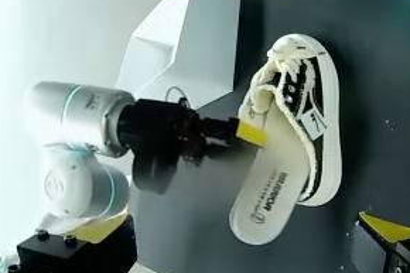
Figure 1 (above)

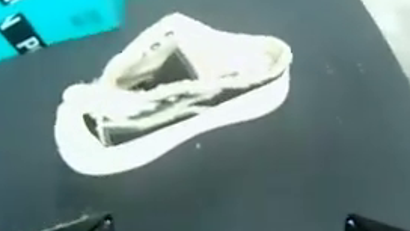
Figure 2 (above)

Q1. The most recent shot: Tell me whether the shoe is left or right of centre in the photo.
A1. left

